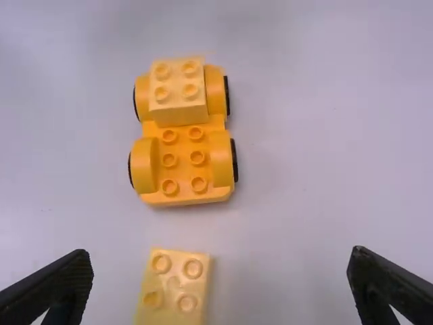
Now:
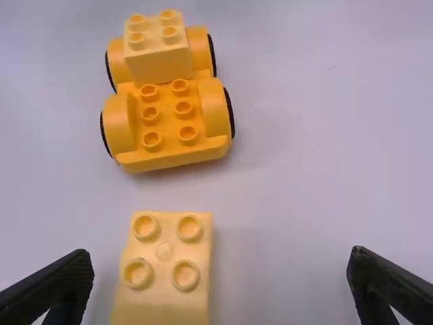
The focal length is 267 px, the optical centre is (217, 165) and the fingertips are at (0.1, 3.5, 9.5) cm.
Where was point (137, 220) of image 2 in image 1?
[154, 258]
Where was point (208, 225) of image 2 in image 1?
[206, 267]
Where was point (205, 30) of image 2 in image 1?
[222, 72]
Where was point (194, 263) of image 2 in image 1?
[194, 295]
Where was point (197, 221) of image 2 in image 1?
[198, 263]
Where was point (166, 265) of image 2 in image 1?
[174, 294]
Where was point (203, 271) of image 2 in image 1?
[200, 302]
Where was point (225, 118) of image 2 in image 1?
[230, 172]
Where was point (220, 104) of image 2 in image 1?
[226, 159]
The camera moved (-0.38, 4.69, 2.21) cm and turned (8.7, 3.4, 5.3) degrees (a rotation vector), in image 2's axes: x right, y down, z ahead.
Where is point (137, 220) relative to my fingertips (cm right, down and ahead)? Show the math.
In image 1: (154, 258)
Lens distortion: small
Corrected for the turn = (154, 258) rotated by (-8.7, -3.4, -5.3) degrees = (144, 315)
Disparity in y = 315 − 220 = 95 px
Pixels from centre = 315 − 165 = 150 px
Depth = (focal length × move down − pixels from centre × move ahead) / disparity = (267 × 4.69 − 150 × 2.21) / 95 = (1252.23 − 331.5) / 95 = 920.73 / 95 = 9.7 cm
Right of the camera = (x − centre x) × depth / focal length = (137 − 217) × 9.7 / 267 = -2.9 cm
Down from the camera = (y − centre y) × depth / focal length = (220 − 165) × 9.7 / 267 = 2.0 cm
Offset = (right, down, depth) − fingertips = (-2.9, 2.0, 9.7) − (0.1, 3.5, 9.5) = (-3.0, -1.5, 0.2) cm
Is that point where the fingertips would close? maybe
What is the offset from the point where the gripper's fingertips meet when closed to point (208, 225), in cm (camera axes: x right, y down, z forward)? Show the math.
In image 1: (206, 267)
Lens distortion: small
Corrected for the turn = (206, 267) rotated by (-8.7, -3.4, -5.3) degrees = (201, 319)
Disparity in y = 319 − 225 = 94 px
Pixels from centre = 319 − 165 = 154 px
Depth = (focal length × move down − pixels from centre × move ahead) / disparity = (267 × 4.69 − 154 × 2.21) / 94 = (1252.23 − 340.34) / 94 = 911.89 / 94 = 9.7 cm
Right of the camera = (x − centre x) × depth / focal length = (208 − 217) × 9.7 / 267 = -0.3 cm
Down from the camera = (y − centre y) × depth / focal length = (225 − 165) × 9.7 / 267 = 2.2 cm
Offset = (right, down, depth) − fingertips = (-0.3, 2.2, 9.7) − (0.1, 3.5, 9.5) = (-0.4, -1.3, 0.2) cm
Is that point where the fingertips would close? maybe
